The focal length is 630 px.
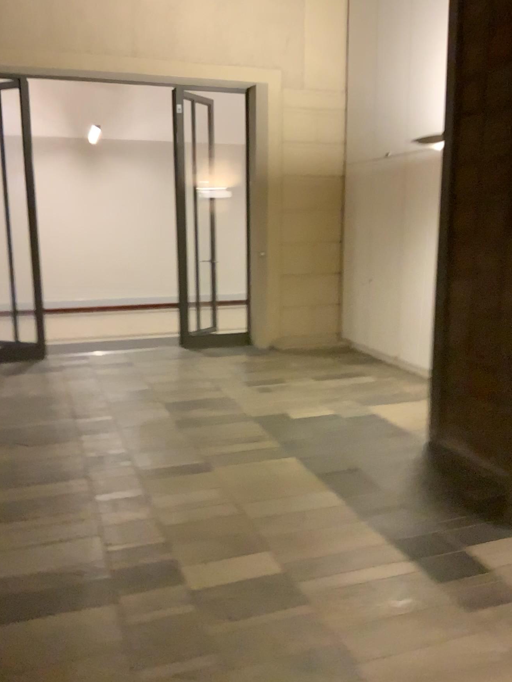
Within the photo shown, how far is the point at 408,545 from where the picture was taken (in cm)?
308

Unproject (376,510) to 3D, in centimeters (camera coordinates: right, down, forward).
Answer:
(65, 92, 344)

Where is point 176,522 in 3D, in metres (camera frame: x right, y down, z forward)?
(-0.41, 0.95, 3.31)

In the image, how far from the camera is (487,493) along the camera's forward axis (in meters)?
3.65

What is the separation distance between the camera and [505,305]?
3.67 m

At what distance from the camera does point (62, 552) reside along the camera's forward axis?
303 centimetres

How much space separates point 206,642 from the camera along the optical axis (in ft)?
7.82

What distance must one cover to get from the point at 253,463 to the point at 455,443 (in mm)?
1379

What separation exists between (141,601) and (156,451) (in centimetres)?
170

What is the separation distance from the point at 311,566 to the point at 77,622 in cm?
105

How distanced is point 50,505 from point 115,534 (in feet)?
1.79

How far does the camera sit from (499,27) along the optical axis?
143 inches

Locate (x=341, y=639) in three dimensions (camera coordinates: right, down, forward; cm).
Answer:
(32, 113, 240)

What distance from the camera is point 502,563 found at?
2.93m

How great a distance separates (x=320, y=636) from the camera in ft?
7.92

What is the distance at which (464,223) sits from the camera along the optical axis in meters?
4.03

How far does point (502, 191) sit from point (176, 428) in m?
2.76

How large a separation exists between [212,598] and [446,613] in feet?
3.14

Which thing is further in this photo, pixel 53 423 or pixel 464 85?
pixel 53 423
